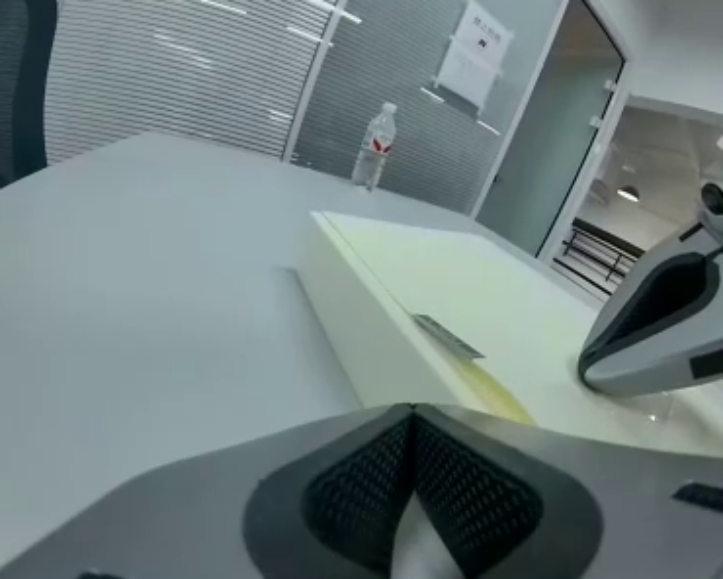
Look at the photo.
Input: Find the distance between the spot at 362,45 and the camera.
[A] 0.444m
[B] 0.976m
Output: B
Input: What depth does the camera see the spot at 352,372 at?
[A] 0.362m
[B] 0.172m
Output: B
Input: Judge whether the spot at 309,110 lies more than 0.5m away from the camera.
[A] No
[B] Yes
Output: B
